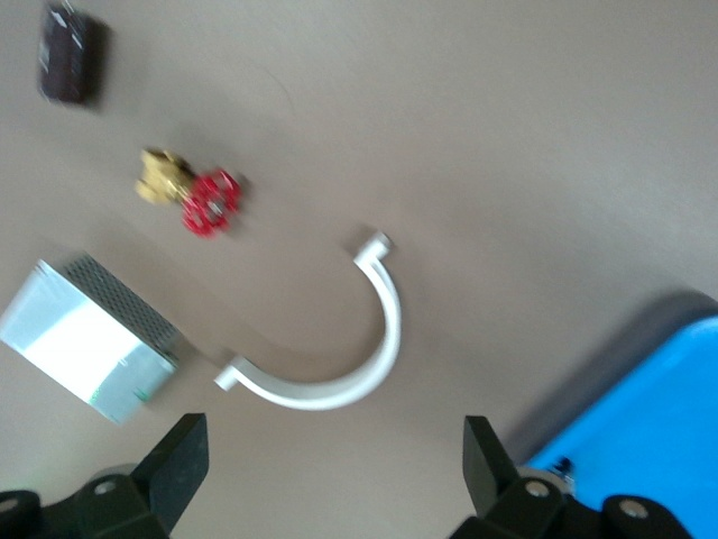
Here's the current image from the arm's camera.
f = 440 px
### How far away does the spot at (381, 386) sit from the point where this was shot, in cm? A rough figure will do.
40 cm

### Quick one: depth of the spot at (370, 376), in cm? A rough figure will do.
37 cm

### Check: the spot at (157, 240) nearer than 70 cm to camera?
yep

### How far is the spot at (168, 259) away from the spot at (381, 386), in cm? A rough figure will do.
22 cm

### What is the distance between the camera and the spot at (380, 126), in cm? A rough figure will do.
31 cm

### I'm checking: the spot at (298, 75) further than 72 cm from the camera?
nope

